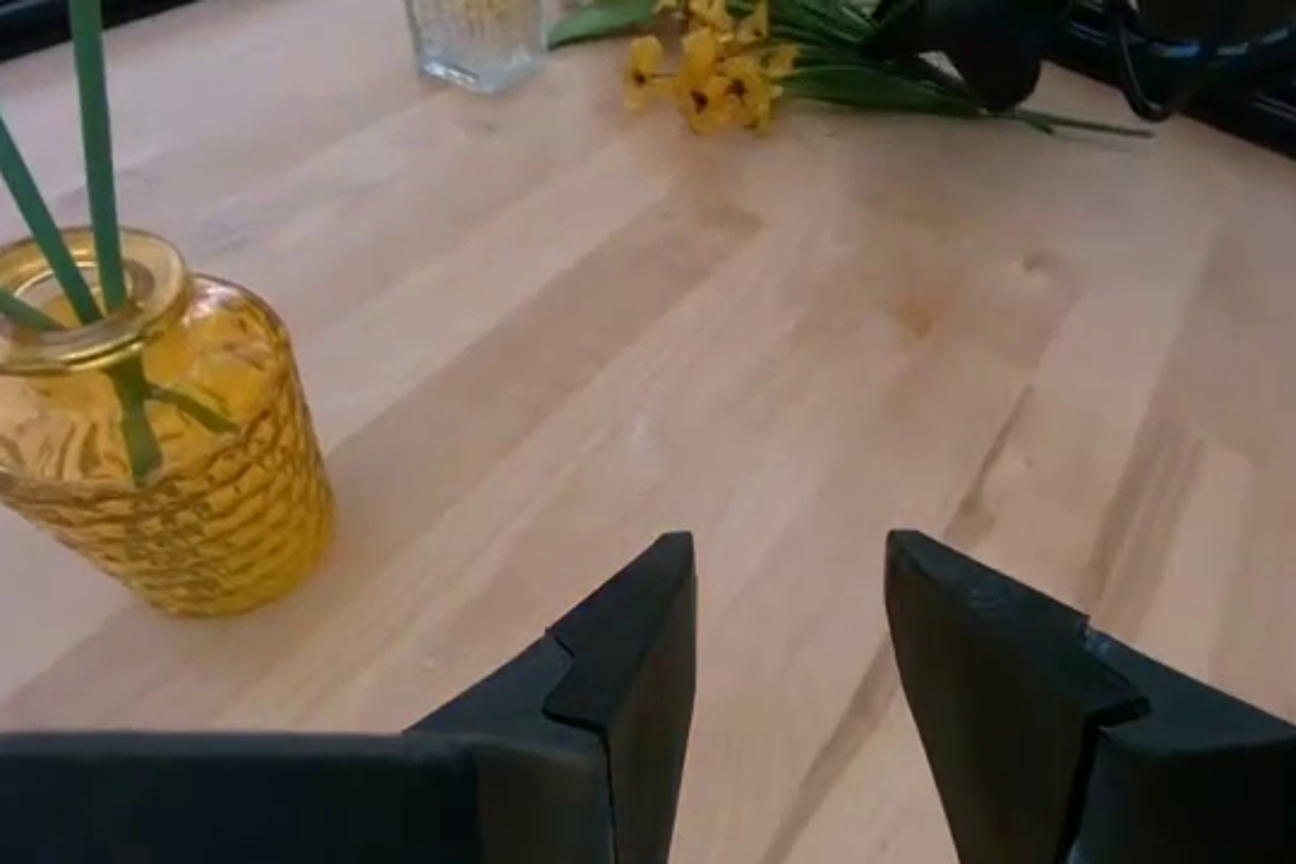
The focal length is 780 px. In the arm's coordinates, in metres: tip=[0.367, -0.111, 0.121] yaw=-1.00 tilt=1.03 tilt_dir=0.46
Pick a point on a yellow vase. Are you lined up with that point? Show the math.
Yellow vase: pixel (123, 421)
Going straight down, the gripper lands at: (668, 804)
Offset right in the picture ≈ -0.132 m
Offset up in the picture ≈ 0.055 m
Picture right, in the arm's axes = (cos(yaw), sin(yaw)) = (cos(-1.00), sin(-1.00)) = (0.540, -0.841)
Picture up, in the arm's axes = (-sin(yaw), cos(yaw)) = (0.841, 0.540)
Move = offset right × picture right + offset up × picture up = -0.132 × (0.540, -0.841) + 0.055 × (0.841, 0.540) = (-0.025, 0.141) m
Goal = tip + move = (0.367, -0.111) + (-0.025, 0.141) = (0.342, 0.030) m
Length of the move = √((-0.025)² + 0.141²) = 0.143 m
Lined up (within 0.02 m)? 0.143 ≥ 0.02, so no
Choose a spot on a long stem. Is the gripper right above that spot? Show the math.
Long stem: pixel (39, 205)
Going straight down, the gripper lands at: (668, 804)
Offset right in the picture ≈ -0.150 m
Offset up in the picture ≈ 0.087 m
Picture right, in the arm's axes = (cos(yaw), sin(yaw)) = (cos(-1.00), sin(-1.00)) = (0.540, -0.841)
Picture up, in the arm's axes = (-sin(yaw), cos(yaw)) = (0.841, 0.540)
Move = offset right × picture right + offset up × picture up = -0.150 × (0.540, -0.841) + 0.087 × (0.841, 0.540) = (-0.008, 0.173) m
Goal = tip + move = (0.367, -0.111) + (-0.008, 0.173) = (0.359, 0.062) m
Length of the move = √((-0.008)² + 0.173²) = 0.173 m
Lined up (within 0.02 m)? 0.173 ≥ 0.02, so no
